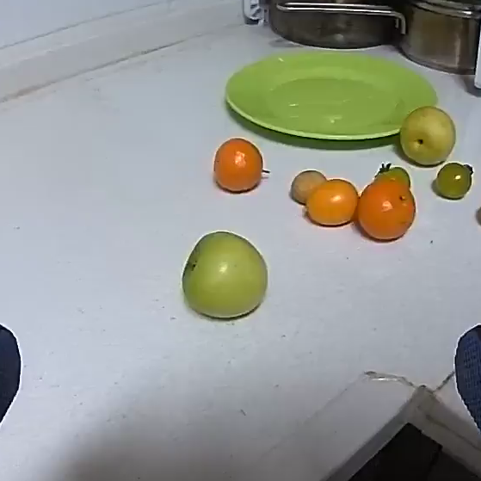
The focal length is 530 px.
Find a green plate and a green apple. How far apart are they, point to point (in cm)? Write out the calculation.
Green plate: at (322, 95), depth ≈ 57.3 cm
Green apple: at (427, 131), depth ≈ 42.6 cm
Offset in the image plane ≈ 8.4 cm
Depth offset = 57.3 - 42.6 = 14.7 cm
Straight-line distance = √(offset in the image plane² + depth offset²) = √(8.4² + 14.7²) = 16.9 cm
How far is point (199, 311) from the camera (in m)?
0.318
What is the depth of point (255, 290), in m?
0.303
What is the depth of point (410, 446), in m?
0.256
